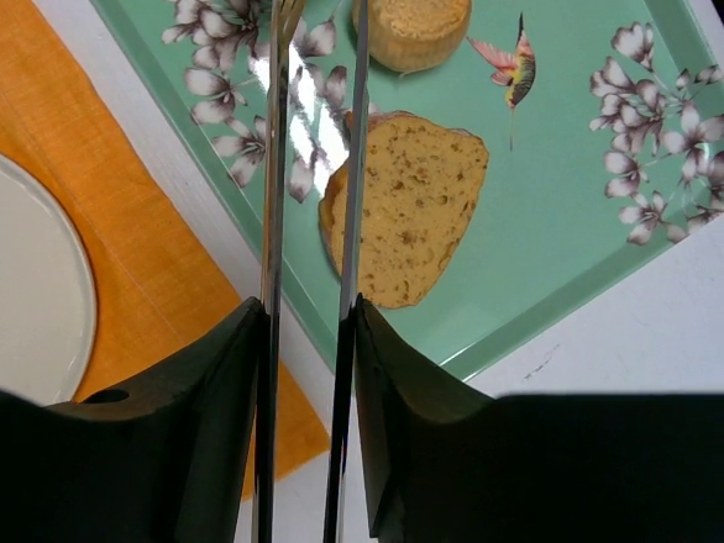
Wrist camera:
Along the horizontal axis, is the plate seen at (x=14, y=293) right of the end effector? Write 1 for yes and 0 for no. -> 0
would the gripper's fingertips end up beyond the plate seen at (x=14, y=293) after going 4.3cm forward? Write 1 for yes and 0 for no. -> 0
